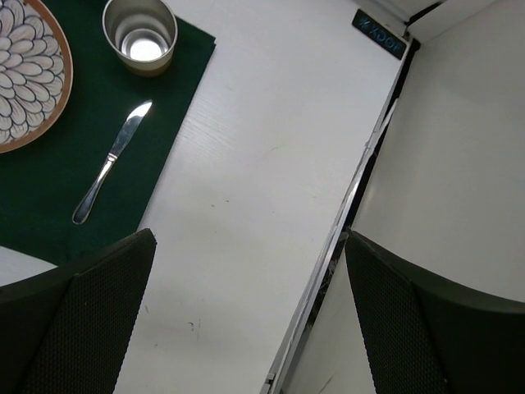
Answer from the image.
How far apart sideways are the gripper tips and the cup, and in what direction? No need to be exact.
Left by 157 mm.

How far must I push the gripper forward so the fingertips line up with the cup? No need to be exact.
360 mm.

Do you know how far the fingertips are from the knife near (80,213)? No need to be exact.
348 mm.

